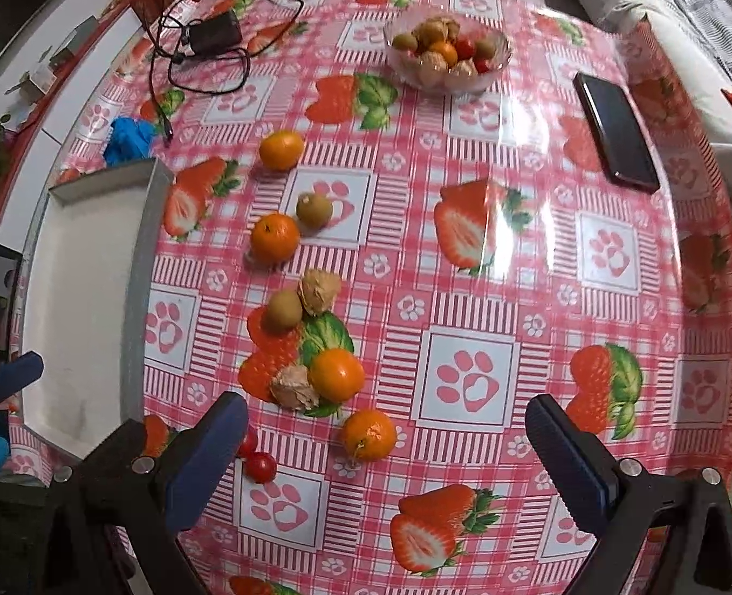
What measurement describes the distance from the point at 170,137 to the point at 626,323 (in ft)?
1.59

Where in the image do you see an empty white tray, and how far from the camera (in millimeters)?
(136,275), 239 millimeters

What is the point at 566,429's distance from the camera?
0.08 metres

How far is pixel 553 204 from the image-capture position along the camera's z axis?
0.25m

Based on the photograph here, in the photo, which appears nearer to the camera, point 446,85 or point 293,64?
point 446,85

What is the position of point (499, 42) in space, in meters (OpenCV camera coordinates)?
(0.134, -0.266, 0.249)

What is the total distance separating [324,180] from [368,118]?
0.257ft

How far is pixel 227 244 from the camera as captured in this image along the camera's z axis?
263mm

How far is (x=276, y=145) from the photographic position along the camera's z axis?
0.25m

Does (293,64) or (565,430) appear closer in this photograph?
(565,430)

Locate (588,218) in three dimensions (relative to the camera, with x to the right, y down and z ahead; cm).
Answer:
(20.2, -7.3, 24.8)

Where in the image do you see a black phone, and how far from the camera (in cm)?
[616,129], 25.5 cm

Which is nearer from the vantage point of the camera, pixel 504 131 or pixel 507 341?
pixel 507 341

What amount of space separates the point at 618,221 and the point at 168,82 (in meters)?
0.56

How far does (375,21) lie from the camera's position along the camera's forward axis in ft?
1.04

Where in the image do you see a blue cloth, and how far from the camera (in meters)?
(128, 138), 0.263 meters

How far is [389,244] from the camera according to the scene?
254 mm

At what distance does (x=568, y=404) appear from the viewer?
0.716ft

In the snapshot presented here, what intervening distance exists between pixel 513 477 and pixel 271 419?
0.19 meters

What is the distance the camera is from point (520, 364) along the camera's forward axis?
22.8 centimetres
